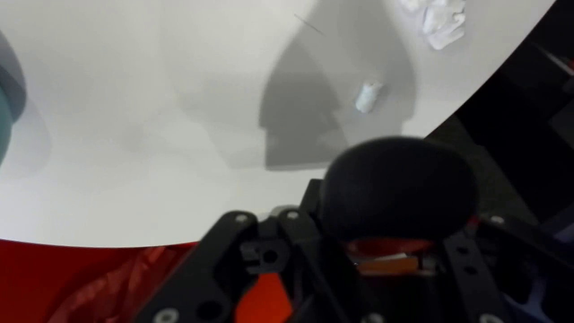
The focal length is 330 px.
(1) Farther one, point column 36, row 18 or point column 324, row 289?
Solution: point column 36, row 18
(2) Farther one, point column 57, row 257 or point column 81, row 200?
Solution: point column 57, row 257
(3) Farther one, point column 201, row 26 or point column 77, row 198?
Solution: point column 77, row 198
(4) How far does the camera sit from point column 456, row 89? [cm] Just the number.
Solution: 31.3
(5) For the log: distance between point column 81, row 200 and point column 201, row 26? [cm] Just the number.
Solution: 27.9
